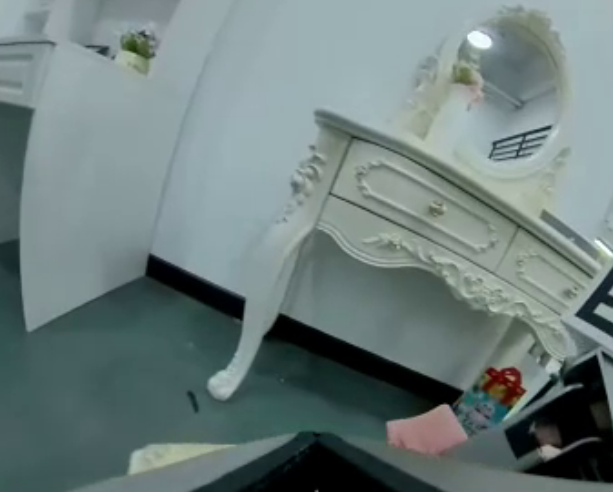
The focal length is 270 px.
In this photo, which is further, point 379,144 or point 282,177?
point 282,177

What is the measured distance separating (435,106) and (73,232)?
117.4cm

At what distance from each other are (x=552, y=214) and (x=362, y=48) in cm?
80.7

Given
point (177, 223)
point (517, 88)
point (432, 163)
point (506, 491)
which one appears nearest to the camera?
point (506, 491)

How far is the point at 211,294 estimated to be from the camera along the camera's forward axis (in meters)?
1.111

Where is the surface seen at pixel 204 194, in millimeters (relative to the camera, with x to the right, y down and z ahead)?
(-394, -209, 1051)

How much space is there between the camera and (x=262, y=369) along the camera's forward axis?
86.7cm

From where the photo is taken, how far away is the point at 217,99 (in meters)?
0.981

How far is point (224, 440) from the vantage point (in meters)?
0.555

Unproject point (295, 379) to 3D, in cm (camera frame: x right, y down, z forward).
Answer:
(-4.0, 46.1, 87.3)

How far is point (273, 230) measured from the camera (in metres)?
0.581

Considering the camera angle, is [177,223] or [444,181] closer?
[444,181]

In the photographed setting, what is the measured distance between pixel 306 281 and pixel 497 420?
3.042ft

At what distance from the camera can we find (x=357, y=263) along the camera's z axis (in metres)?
1.022

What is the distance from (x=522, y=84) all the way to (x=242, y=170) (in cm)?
586.6

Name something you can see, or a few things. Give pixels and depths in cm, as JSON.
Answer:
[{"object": "white carved dressing table", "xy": [442, 210], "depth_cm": 50.7}]

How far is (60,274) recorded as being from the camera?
0.664m

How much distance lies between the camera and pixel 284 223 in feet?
1.882
